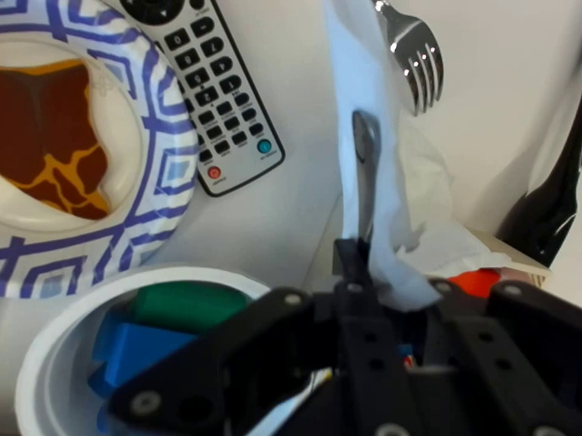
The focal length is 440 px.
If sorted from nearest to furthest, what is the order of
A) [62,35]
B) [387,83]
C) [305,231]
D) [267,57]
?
[387,83]
[62,35]
[267,57]
[305,231]

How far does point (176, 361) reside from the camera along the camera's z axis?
0.09 m

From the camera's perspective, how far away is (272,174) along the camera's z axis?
0.899 ft

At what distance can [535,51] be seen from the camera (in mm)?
304

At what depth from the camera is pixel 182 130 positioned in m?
0.22

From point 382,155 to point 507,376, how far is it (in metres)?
0.08

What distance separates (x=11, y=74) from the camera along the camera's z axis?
0.21 metres

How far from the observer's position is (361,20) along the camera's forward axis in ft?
0.48

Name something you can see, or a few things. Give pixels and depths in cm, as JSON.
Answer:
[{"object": "patterned bowl", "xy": [173, 121], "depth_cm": 21.7}]

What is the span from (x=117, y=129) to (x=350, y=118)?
0.13 m

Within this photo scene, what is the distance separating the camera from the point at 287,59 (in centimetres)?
25.1

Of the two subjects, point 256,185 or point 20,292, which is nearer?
point 20,292

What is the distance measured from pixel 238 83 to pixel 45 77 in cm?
9.4

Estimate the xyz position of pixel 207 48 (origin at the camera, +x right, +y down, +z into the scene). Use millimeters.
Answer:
(-42, -86, 225)

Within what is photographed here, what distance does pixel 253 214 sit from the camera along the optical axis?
28.1 cm

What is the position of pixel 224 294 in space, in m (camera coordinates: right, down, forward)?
(-0.035, 0.040, 0.232)

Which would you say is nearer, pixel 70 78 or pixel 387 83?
pixel 387 83

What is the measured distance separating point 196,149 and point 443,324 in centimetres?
15.9
